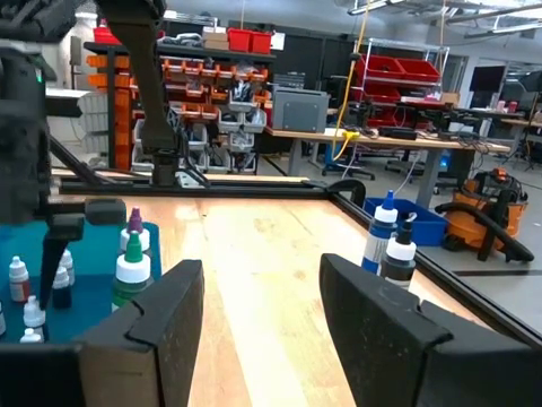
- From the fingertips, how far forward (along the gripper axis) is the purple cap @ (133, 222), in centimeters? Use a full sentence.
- The forward distance from the fingertips along the gripper's axis to the purple cap @ (133, 222) is 21.6 cm.
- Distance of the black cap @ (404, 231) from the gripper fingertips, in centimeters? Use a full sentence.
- From the fingertips, the distance to the black cap @ (404, 231) comes to 33.0 cm.
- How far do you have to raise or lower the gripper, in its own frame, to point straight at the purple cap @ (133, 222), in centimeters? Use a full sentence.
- The up/down move of the end effector in its own frame that lines it up with the purple cap @ (133, 222) is 7.8 cm down.
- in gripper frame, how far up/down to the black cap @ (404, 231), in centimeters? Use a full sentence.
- For the arm to point straight at the black cap @ (404, 231), its up/down shift in the gripper's own frame is 10.6 cm down.
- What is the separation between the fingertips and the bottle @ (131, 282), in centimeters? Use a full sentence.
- The bottle @ (131, 282) sits 20.8 cm from the gripper's fingertips.
